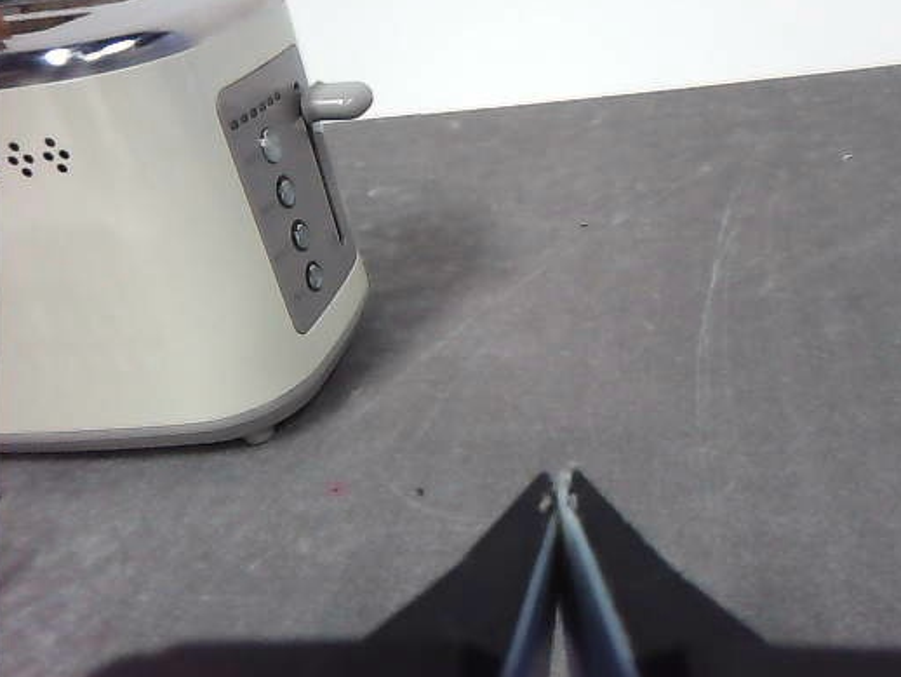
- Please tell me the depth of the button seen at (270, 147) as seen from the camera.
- 0.331 metres.
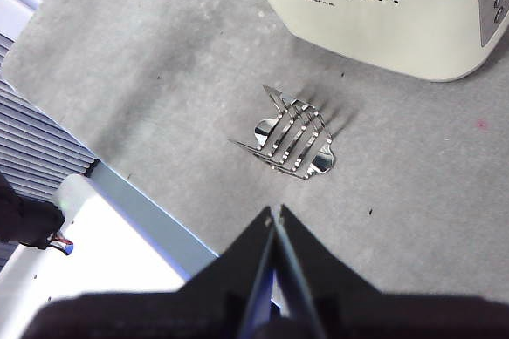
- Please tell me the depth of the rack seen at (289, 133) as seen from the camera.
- 0.466 metres.
